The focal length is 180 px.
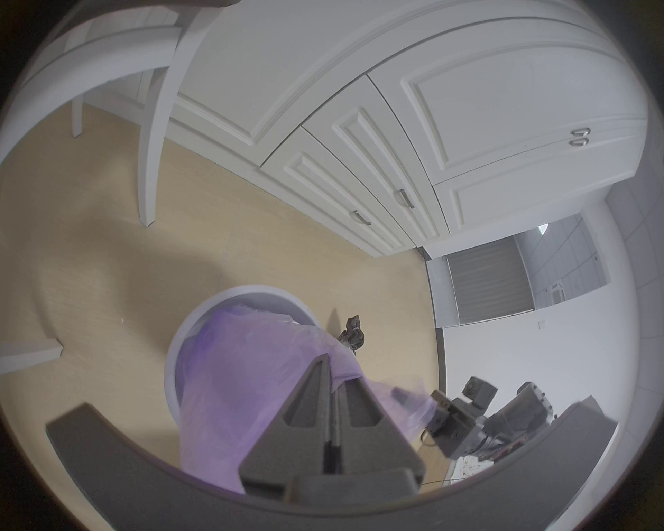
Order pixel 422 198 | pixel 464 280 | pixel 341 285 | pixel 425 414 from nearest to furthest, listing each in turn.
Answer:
pixel 425 414, pixel 422 198, pixel 341 285, pixel 464 280

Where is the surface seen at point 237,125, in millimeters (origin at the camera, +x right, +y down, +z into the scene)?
(-225, -337, 328)

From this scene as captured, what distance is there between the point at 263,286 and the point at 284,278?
0.32m

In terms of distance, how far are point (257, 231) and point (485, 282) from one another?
671.2 centimetres

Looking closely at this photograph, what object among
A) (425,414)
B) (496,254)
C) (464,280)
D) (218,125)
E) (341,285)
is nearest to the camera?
(425,414)

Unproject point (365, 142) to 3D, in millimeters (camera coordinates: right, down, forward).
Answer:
(83, -310, 390)

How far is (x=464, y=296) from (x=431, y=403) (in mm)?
6753

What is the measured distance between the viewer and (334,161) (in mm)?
446

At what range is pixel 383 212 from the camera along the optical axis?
2.130 ft

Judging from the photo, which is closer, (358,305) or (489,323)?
(358,305)

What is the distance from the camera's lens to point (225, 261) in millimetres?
409

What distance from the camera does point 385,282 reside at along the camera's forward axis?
1.11 metres

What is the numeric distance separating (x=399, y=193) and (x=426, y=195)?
0.10 meters

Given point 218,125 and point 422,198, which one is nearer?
point 218,125

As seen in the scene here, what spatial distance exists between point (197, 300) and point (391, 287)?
3.569 ft

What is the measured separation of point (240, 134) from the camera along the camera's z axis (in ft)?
1.15

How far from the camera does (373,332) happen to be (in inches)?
33.75

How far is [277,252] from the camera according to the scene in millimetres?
541

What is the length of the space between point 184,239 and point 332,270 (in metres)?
0.52

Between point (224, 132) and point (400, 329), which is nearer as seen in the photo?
point (224, 132)

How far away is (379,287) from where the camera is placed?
3.357ft

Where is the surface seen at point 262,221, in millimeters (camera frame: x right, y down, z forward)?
(-214, -139, 525)

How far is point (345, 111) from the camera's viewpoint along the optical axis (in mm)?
314
